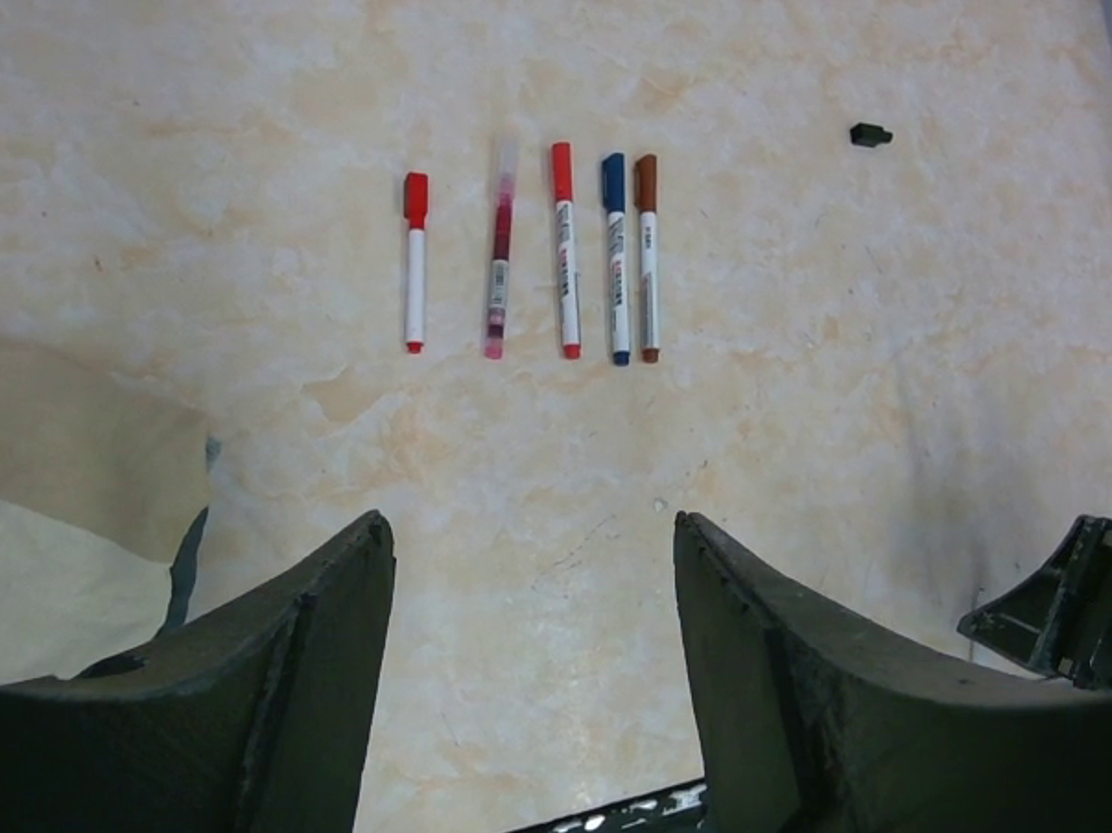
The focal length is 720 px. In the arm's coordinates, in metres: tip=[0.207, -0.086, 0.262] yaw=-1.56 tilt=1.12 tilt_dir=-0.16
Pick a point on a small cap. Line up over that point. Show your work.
Small cap: pixel (646, 166)
Going straight down, the gripper lands at: (380, 575)
Offset right in the image ≈ 0.157 m
Offset up in the image ≈ 0.266 m
Image right, in the arm's axes = (cos(yaw), sin(yaw)) = (cos(-1.56), sin(-1.56)) = (0.011, -1.000)
Image up, in the arm's axes = (-sin(yaw), cos(yaw)) = (1.000, 0.011)
Move = offset right · image right + offset up · image up = 0.157 · (0.011, -1.000) + 0.266 · (1.000, 0.011) = (0.268, -0.154) m
New position = tip + move = (0.207, -0.086) + (0.268, -0.154) = (0.475, -0.240) m
Distance to move = √(0.268² + (-0.154)²) = 0.309 m
Lined up to begin with (within 0.02 m)? 0.309 ≥ 0.02, so no
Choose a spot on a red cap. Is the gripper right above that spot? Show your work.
Red cap: pixel (561, 153)
Going straight down, the gripper lands at: (380, 575)
Offset right in the image ≈ 0.096 m
Offset up in the image ≈ 0.260 m
Image right, in the arm's axes = (cos(yaw), sin(yaw)) = (cos(-1.56), sin(-1.56)) = (0.011, -1.000)
Image up, in the arm's axes = (-sin(yaw), cos(yaw)) = (1.000, 0.011)
Move = offset right · image right + offset up · image up = 0.096 · (0.011, -1.000) + 0.260 · (1.000, 0.011) = (0.261, -0.093) m
New position = tip + move = (0.207, -0.086) + (0.261, -0.093) = (0.468, -0.179) m
Distance to move = √(0.261² + (-0.093)²) = 0.277 m
Lined up (within 0.02 m)? 0.277 ≥ 0.02, so no
